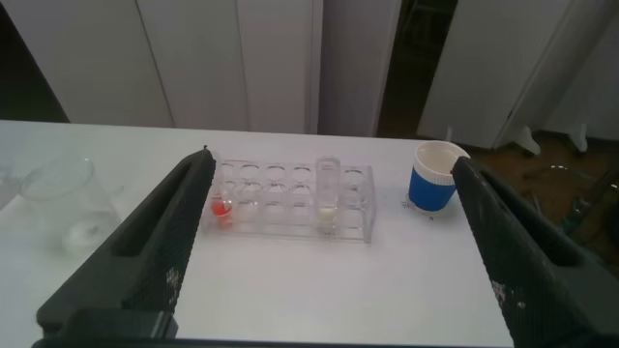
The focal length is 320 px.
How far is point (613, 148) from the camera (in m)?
1.720
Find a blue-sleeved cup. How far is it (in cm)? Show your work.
Position in the image: (437, 154)
Opposite edges: (420, 209), (446, 142)
Span in the image = sqrt((446 - 420)^2 + (209 - 142)^2) = 72 px
Real span: about 10.5 cm
Distance from the camera = focal length * real span / span in the image = 320 * 10.5 / 72 = 46.7 cm
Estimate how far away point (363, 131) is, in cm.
137.3
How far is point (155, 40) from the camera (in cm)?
130.4
